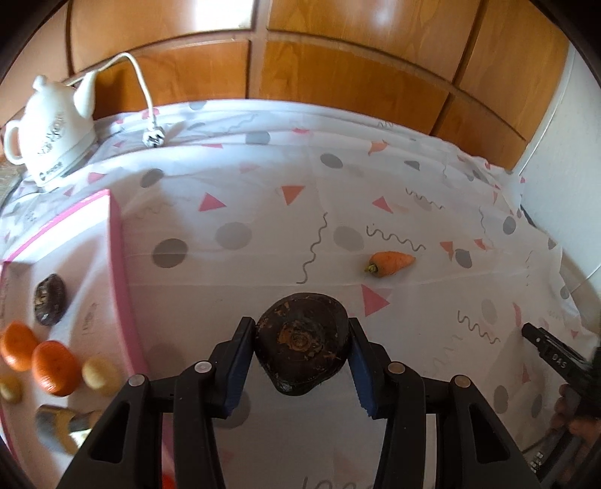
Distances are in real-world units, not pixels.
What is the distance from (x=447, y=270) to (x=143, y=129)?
48.6 cm

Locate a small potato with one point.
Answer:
(100, 376)

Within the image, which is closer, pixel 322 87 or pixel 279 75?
pixel 279 75

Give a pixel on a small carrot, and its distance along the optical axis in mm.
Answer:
[391,262], 179 mm

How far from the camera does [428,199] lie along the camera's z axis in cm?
27.9

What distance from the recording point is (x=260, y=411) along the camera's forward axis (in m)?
0.116

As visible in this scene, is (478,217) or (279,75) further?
(279,75)

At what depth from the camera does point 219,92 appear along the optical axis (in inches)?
11.80

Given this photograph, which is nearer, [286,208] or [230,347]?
[230,347]

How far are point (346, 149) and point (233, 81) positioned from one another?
0.751 feet

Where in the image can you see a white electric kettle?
[49, 132]

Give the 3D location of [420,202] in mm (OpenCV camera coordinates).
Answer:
(162, -79, 269)

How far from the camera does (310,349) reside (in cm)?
9.3

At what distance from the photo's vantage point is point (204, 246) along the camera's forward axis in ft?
0.573

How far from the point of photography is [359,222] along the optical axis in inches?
8.77

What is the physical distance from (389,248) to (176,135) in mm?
329

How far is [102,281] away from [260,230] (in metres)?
0.145

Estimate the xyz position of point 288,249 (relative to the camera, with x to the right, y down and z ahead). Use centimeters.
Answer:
(-0.8, -1.0, 18.8)

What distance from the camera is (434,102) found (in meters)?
0.323

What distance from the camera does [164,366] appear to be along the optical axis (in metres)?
0.118
